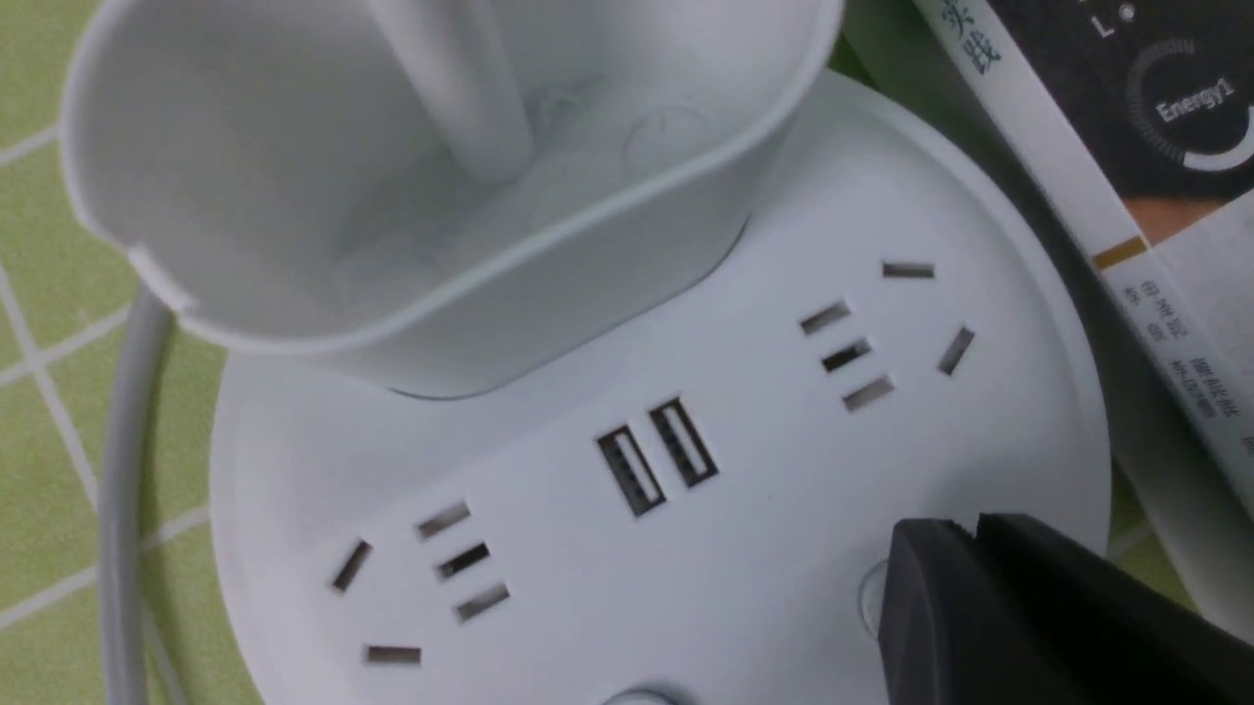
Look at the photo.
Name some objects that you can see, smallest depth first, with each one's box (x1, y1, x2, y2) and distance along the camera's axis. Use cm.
white plastic container: [63, 0, 844, 398], 10.6 cm
white round power strip: [212, 74, 1110, 705], 12.3 cm

